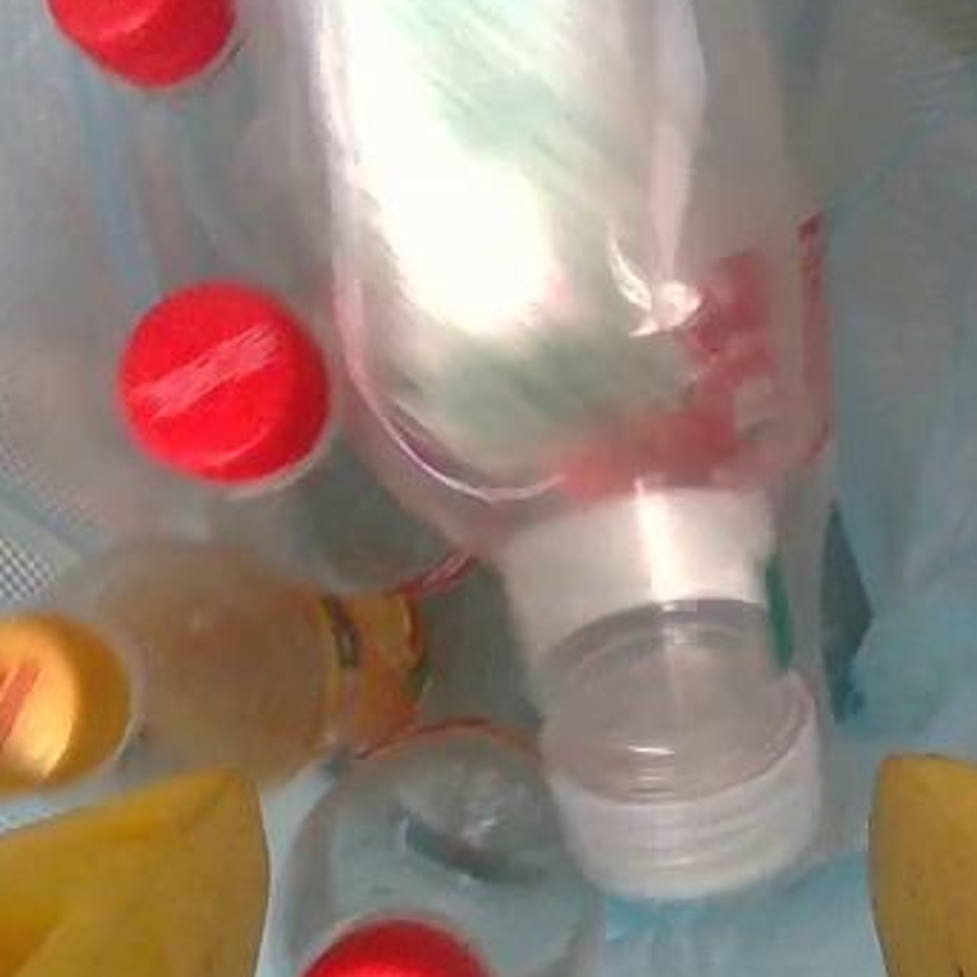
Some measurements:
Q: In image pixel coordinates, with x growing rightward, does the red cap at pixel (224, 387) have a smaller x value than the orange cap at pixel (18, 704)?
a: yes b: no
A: b
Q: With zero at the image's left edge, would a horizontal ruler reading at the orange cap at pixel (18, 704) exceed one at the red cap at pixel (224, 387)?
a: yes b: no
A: b
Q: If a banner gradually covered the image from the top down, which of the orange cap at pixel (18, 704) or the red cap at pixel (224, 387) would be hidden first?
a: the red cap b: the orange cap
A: a
